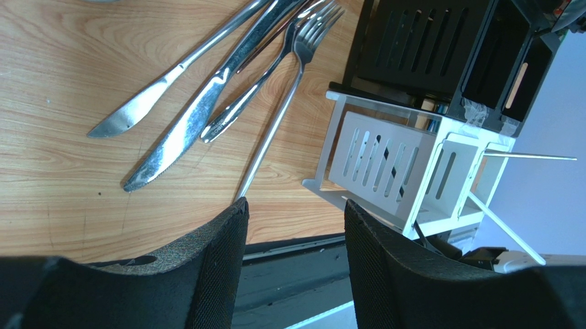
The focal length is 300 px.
- between the four-compartment caddy at (385, 157) and the spot at pixel (227, 240) which is further from camera
- The four-compartment caddy at (385, 157)
- In terms of depth, which comes first from the camera: the fork at (279, 116) or the wooden table at (68, 192)?
- The wooden table
- How far does the camera sit from the spot at pixel (571, 205)? Round it. Spell it out.
- Sixty-six centimetres
- Distance of the spot at pixel (449, 238) from the lens? Round it. Spell it out.
- Seventy centimetres
- The spot at pixel (296, 131) is it farther from camera than the spot at pixel (230, 233)? (Y/N)
- Y
- the depth at the spot at pixel (310, 166)? Round it. Spell it out.
- Thirty-four centimetres
